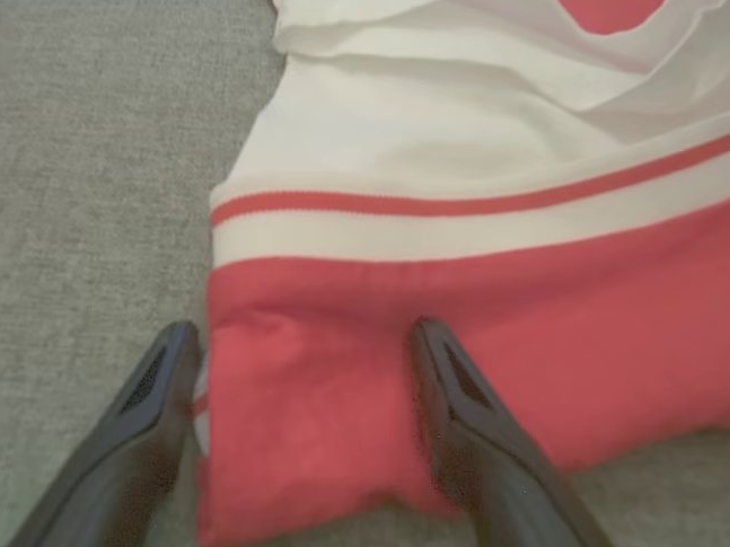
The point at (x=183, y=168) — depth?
Estimated at 0.109 m.

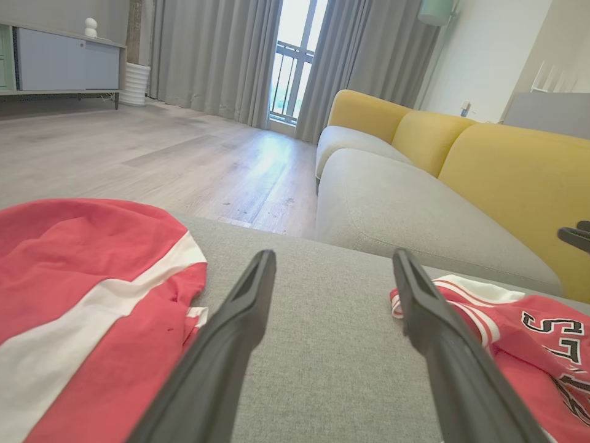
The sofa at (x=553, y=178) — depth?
Estimated at 0.793 m.

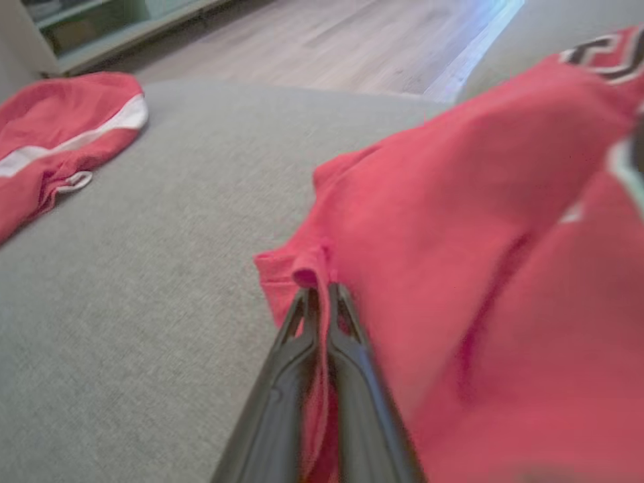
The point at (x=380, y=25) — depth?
Estimated at 1.618 m.

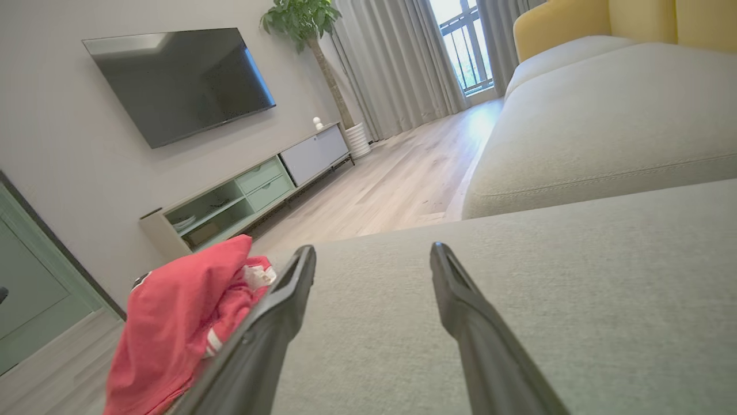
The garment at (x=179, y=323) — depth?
Estimated at 0.310 m.

